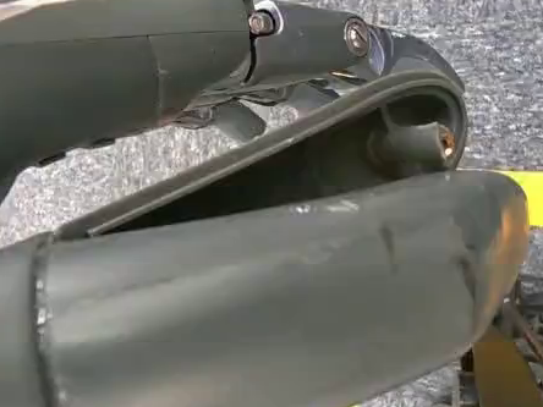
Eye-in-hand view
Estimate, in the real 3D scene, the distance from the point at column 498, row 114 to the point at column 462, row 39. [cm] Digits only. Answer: 10.1
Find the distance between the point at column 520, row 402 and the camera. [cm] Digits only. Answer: 33.4
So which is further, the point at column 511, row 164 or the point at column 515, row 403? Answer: point at column 511, row 164
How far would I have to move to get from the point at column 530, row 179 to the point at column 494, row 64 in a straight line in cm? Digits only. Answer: 14.2
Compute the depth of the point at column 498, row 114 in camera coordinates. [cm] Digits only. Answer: 60.5
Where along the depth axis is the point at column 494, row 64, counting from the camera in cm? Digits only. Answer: 60.1
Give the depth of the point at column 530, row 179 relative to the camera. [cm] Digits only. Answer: 59.2
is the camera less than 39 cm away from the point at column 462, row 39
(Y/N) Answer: N
